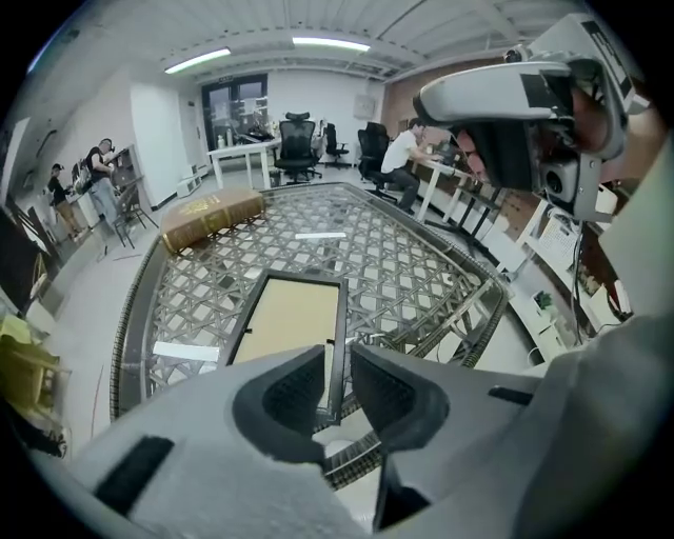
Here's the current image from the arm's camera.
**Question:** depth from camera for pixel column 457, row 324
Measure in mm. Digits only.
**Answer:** 184

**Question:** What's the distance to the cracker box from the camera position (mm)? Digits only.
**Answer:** can't see any cracker box

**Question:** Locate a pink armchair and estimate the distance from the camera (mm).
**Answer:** no pink armchair in this image

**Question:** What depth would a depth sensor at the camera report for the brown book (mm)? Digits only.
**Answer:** 252

